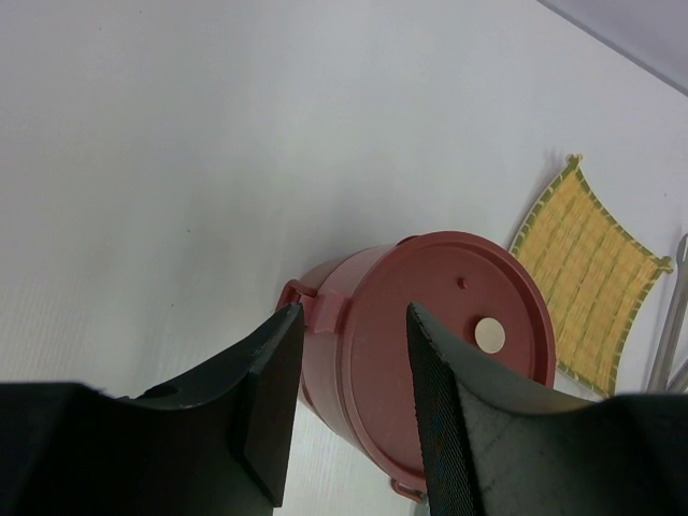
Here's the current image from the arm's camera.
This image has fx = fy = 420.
Prompt: From where the camera stands, is the flat red lid @ (458, 305) or the spot at (328, 450) closer?
Response: The flat red lid @ (458, 305).

Prompt: Tell me whether the spot at (509, 364) is closer to the camera than the spot at (522, 231). (yes/no)
Response: Yes.

Prompt: Let me know the depth of the spot at (352, 38).
Response: 41.9 cm.

Prompt: Please determine how far apart the spot at (119, 259) and the flat red lid @ (458, 305) are.
Response: 25.3 cm.

